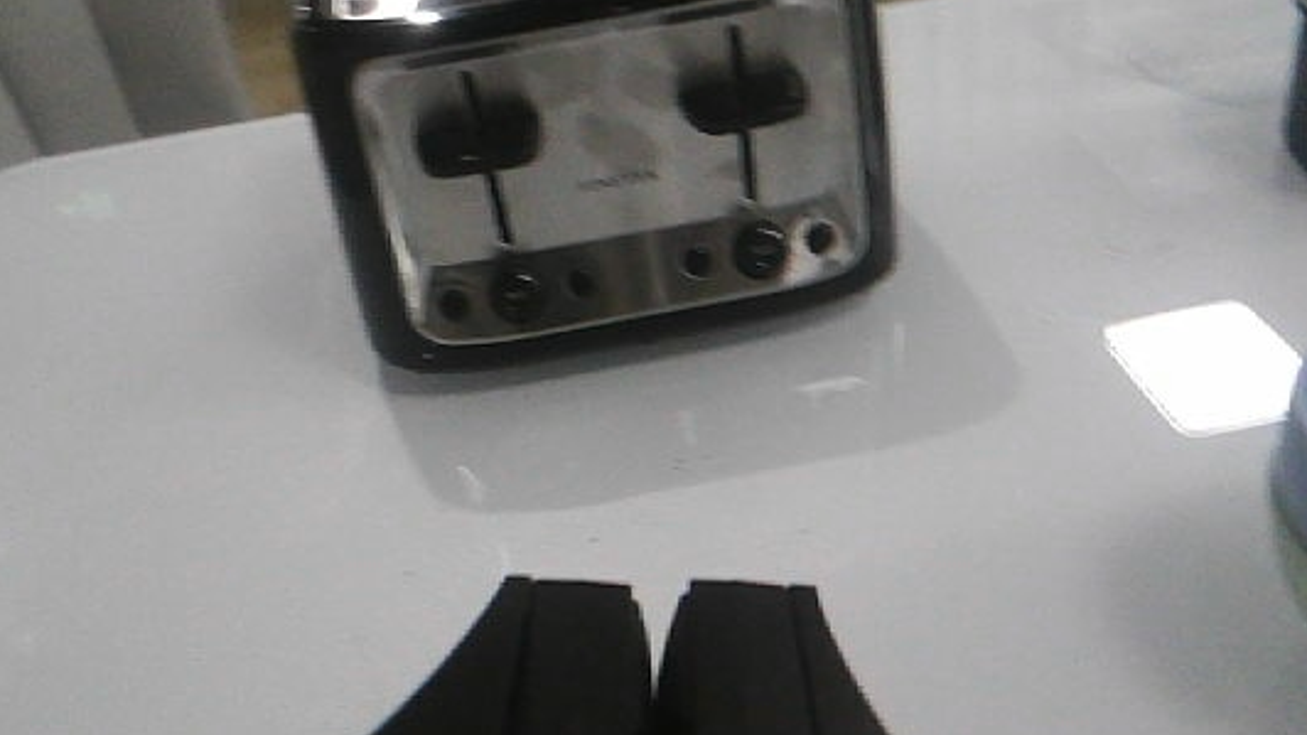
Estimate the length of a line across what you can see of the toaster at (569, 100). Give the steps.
Real size ≈ 24.3 cm
Edges: (321, 148), (876, 42)
Apparent size = sqrt((876 - 321)^2 + (148 - 42)^2) = 565 px
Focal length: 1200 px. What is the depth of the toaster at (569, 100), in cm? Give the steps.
Depth = focal length * real size / apparent size = 1200 * 24.3 / 565 = 51.6 cm
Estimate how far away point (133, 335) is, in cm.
66.9
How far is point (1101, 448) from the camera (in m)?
0.497
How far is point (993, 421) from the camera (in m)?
0.520
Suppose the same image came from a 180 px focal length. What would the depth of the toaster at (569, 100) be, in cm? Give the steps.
Depth = focal length * real size / apparent size = 180 * 24.3 / 565 = 7.7 cm
